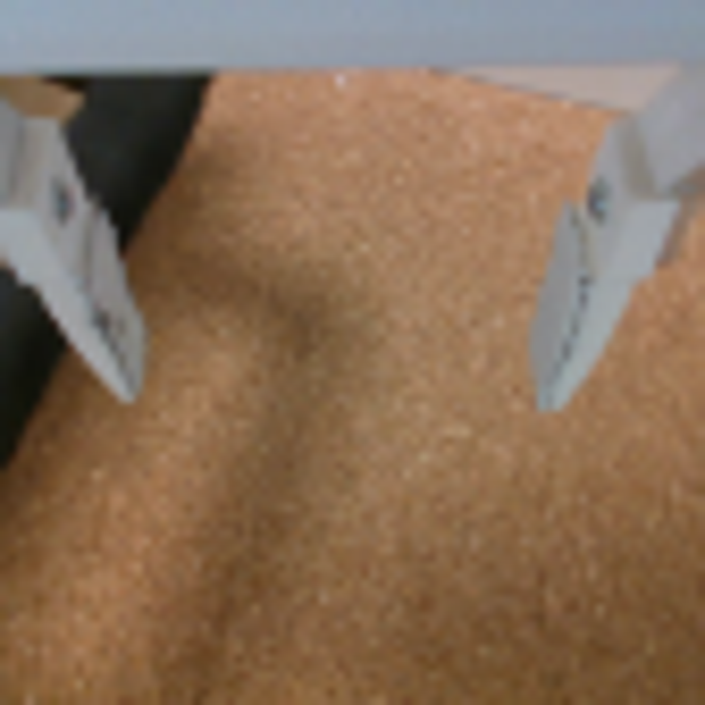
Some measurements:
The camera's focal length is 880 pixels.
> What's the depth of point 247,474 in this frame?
14 inches
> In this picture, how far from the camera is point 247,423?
15 inches
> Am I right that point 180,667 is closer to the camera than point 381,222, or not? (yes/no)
yes
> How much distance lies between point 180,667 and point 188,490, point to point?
3 inches
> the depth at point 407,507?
14 inches
